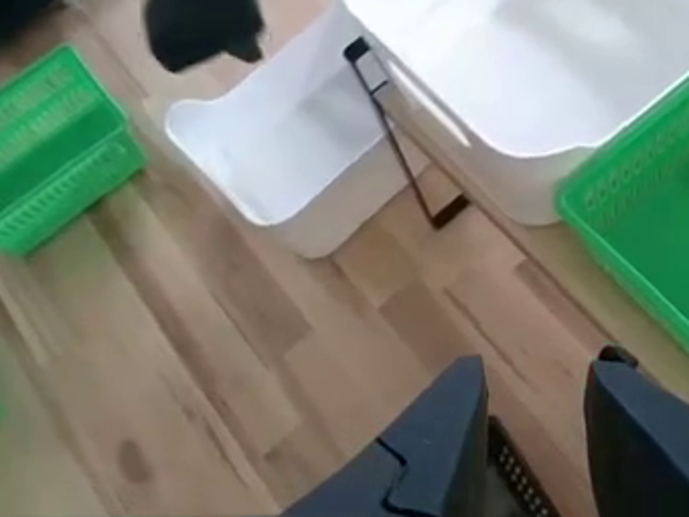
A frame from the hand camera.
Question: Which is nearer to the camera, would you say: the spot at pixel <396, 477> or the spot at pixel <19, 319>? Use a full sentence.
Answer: Comparing the spot at pixel <396, 477> and the spot at pixel <19, 319>, the smaller distance from the camera belongs to the spot at pixel <396, 477>.

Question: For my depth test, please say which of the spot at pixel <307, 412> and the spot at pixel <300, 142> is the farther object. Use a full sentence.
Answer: Out of the spot at pixel <307, 412> and the spot at pixel <300, 142>, the one further from the camera is the spot at pixel <300, 142>.

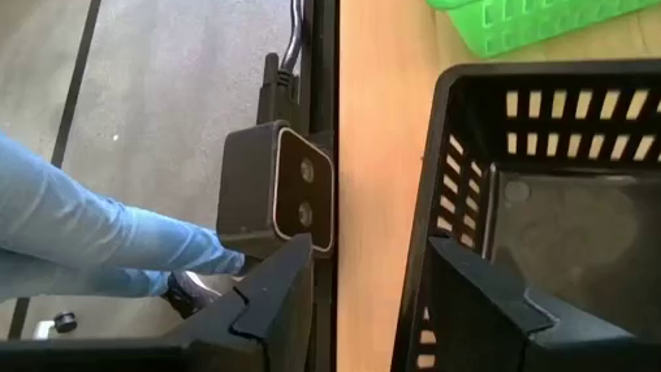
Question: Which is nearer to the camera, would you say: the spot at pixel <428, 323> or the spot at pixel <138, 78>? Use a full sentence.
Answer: Comparing the spot at pixel <428, 323> and the spot at pixel <138, 78>, the smaller distance from the camera belongs to the spot at pixel <428, 323>.

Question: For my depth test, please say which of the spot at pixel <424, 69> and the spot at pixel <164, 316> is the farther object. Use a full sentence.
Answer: Out of the spot at pixel <424, 69> and the spot at pixel <164, 316>, the one further from the camera is the spot at pixel <164, 316>.

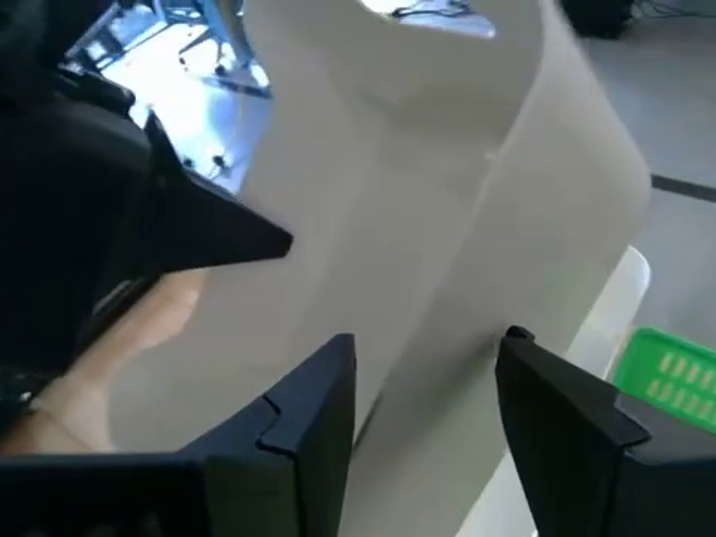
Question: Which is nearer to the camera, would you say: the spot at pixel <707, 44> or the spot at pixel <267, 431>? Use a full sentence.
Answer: Comparing the spot at pixel <707, 44> and the spot at pixel <267, 431>, the smaller distance from the camera belongs to the spot at pixel <267, 431>.

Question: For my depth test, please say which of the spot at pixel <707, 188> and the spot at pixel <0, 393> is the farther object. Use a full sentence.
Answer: Out of the spot at pixel <707, 188> and the spot at pixel <0, 393>, the one further from the camera is the spot at pixel <707, 188>.

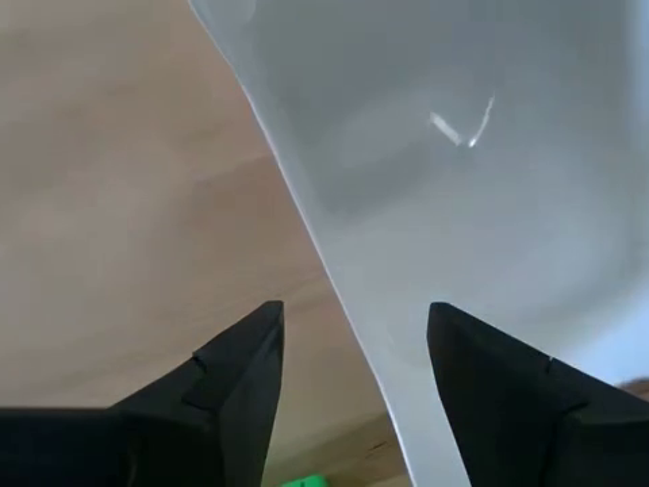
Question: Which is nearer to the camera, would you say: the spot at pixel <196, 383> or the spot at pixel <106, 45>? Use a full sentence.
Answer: Comparing the spot at pixel <196, 383> and the spot at pixel <106, 45>, the smaller distance from the camera belongs to the spot at pixel <196, 383>.

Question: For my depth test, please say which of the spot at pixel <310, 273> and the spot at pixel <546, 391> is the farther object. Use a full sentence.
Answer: Out of the spot at pixel <310, 273> and the spot at pixel <546, 391>, the one further from the camera is the spot at pixel <310, 273>.

